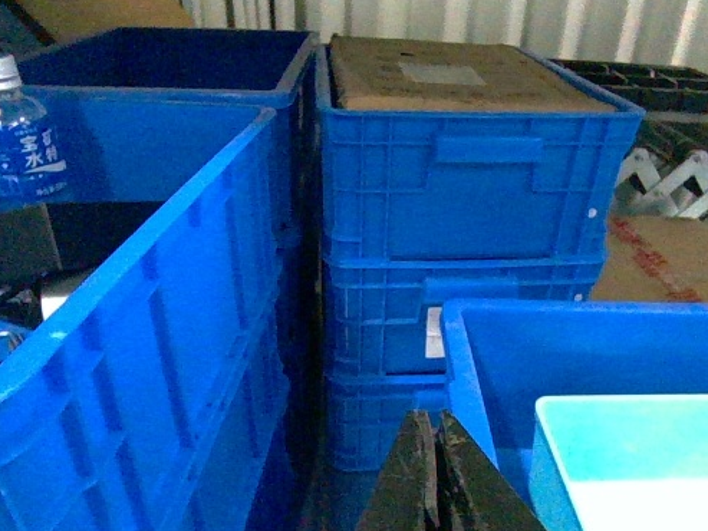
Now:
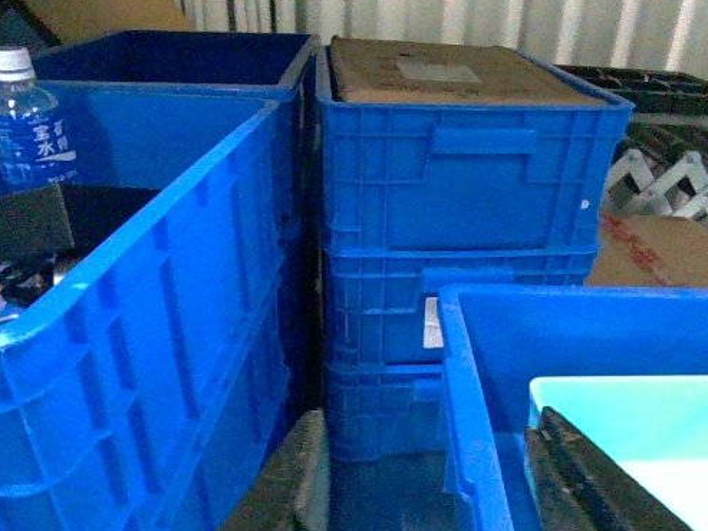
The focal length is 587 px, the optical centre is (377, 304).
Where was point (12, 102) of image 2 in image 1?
out of view
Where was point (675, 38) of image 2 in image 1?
[681, 32]
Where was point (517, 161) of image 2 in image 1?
[523, 169]
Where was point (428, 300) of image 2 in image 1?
[431, 311]
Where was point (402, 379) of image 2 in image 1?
[404, 390]
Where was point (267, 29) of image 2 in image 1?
[266, 24]
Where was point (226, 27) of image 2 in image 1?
[224, 23]
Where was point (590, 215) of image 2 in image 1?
[598, 224]
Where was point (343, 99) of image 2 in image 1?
[343, 106]
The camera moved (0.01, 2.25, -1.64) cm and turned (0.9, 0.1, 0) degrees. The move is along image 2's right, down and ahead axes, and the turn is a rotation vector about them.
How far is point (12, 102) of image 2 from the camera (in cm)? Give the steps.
Match in image 1: out of view, so can't triangulate
Depth ≈ 49.9 cm
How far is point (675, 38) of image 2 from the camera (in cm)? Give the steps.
Match in image 1: (681, 32)
Lens distortion: small
Without the rotation = (681, 32) rotated by (-0.9, -0.1, 0) degrees = (678, 43)
Disparity in y = 43 - 38 = 5 px, too small to triangulate
Depth ≈ 159.5 cm
